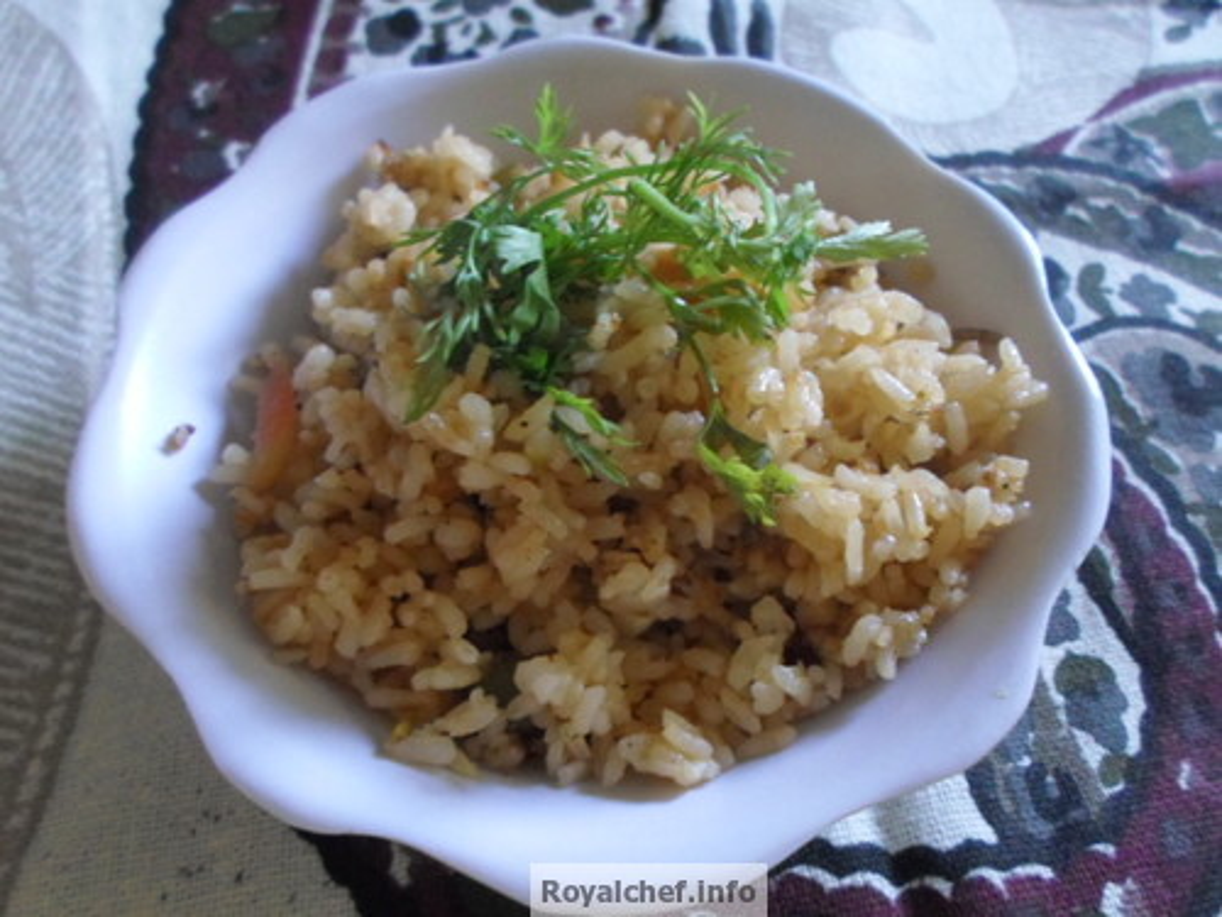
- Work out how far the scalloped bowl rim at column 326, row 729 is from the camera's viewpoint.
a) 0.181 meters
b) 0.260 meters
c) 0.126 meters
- b
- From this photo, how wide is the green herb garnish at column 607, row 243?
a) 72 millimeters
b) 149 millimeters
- a
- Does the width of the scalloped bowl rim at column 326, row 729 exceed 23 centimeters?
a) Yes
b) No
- b
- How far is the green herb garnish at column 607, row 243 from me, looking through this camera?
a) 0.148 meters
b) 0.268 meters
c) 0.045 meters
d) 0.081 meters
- b
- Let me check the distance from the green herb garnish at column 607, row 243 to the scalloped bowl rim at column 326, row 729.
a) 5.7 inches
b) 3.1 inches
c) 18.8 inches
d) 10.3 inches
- b
